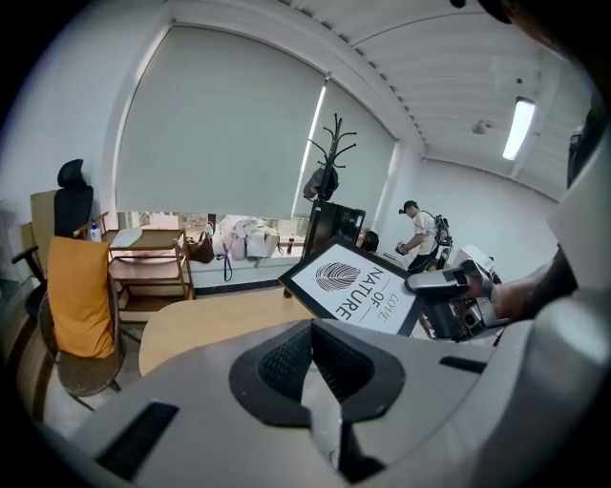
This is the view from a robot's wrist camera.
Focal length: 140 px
[INFO] more distant: the surface at column 388, row 267 or the surface at column 389, row 239: the surface at column 389, row 239
[INFO] the surface at column 216, row 266 distance from lens: 117.1 centimetres
[INFO] more distant: the surface at column 273, row 303 or the surface at column 214, row 334: the surface at column 273, row 303
[INFO] distance camera to the surface at column 177, row 287: 100.6 centimetres
[INFO] camera-to-surface at column 292, row 172 distance: 143.8 centimetres
